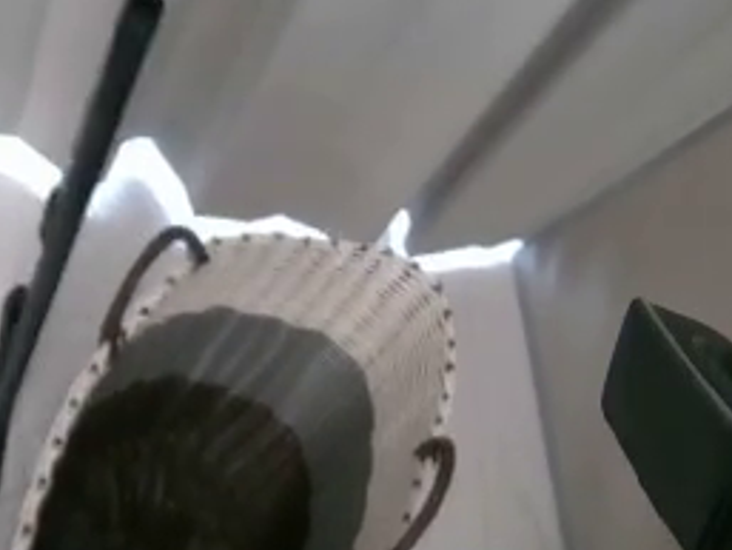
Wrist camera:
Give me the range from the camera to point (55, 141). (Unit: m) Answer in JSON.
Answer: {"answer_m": 1.22}
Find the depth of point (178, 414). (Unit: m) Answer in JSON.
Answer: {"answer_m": 1.13}
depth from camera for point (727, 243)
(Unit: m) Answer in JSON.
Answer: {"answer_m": 1.39}
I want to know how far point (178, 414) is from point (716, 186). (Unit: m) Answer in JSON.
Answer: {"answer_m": 0.84}
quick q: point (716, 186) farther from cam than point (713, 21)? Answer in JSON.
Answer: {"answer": true}
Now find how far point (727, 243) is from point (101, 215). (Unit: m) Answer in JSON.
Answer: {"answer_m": 0.88}
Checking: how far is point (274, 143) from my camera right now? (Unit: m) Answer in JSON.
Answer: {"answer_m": 1.27}
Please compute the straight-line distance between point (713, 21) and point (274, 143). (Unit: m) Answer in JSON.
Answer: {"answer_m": 0.56}
